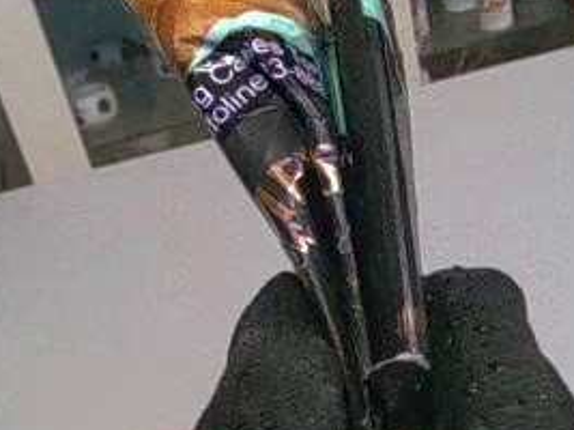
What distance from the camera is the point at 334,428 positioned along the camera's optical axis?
72 mm

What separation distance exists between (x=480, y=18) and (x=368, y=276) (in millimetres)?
912

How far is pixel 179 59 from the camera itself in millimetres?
102

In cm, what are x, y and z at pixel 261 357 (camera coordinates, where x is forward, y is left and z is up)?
(7.7, 0.2, -1.3)

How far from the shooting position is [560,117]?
1.437 ft

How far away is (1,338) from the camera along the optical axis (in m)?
0.370

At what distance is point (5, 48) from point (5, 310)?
49.7 centimetres

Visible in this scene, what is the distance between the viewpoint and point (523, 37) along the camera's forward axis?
3.100ft

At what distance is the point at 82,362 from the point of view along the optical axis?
340 millimetres

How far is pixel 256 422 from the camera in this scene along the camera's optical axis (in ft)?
0.229

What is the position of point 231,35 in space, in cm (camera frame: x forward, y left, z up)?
(10.2, 0.6, 2.1)

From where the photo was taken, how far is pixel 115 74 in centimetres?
87.8

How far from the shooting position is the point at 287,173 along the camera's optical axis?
0.091 meters

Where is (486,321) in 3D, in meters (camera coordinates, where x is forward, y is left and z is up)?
(0.080, -0.018, -0.010)
